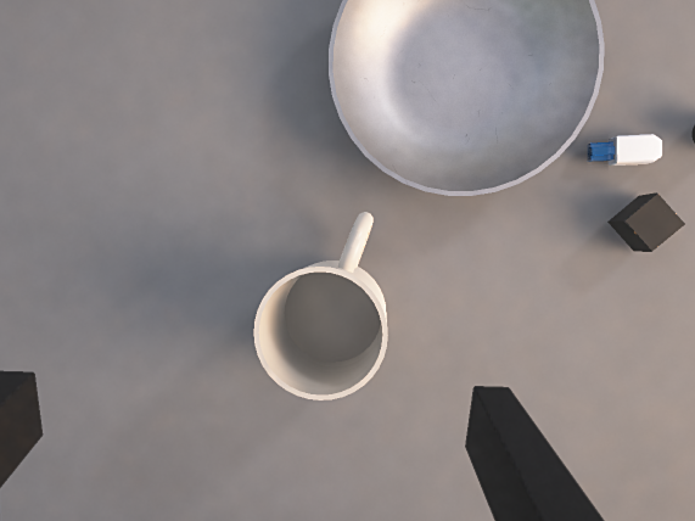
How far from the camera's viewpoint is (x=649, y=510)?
402mm

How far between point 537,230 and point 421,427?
0.16 m

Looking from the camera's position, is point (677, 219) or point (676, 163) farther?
point (676, 163)

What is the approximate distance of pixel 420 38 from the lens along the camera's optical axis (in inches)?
15.53

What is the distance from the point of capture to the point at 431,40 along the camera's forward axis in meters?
0.39

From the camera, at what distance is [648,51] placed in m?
0.39

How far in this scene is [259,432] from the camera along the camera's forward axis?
1.365 ft

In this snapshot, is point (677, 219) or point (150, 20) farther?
point (150, 20)

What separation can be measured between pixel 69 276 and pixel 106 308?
0.120 feet

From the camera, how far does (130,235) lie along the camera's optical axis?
0.42 meters

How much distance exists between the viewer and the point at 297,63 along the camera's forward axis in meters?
0.40

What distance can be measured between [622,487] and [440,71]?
0.32 m

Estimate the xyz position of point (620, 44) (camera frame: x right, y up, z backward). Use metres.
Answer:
(0.185, 0.147, -0.391)

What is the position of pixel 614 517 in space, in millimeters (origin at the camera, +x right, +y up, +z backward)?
(190, -184, -404)

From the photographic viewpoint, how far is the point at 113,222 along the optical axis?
1.365 feet

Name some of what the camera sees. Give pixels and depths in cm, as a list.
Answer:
- cube [646, 223]: 36.8 cm
- mug [324, 325]: 40.6 cm
- bowl [465, 77]: 39.4 cm
- plug [626, 150]: 37.9 cm

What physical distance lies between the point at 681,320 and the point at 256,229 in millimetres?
305
